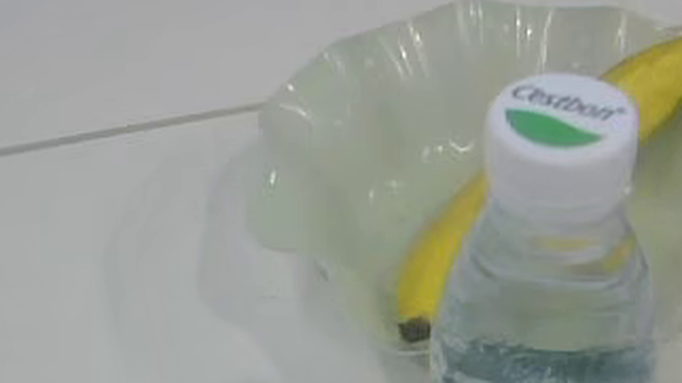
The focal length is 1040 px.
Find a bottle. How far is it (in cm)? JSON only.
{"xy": [543, 329], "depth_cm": 24.0}
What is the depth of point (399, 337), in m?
0.37
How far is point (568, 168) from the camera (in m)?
0.21
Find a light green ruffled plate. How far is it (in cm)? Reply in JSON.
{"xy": [373, 132], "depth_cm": 45.3}
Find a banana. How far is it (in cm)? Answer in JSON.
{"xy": [657, 79], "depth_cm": 43.0}
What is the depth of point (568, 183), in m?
0.21
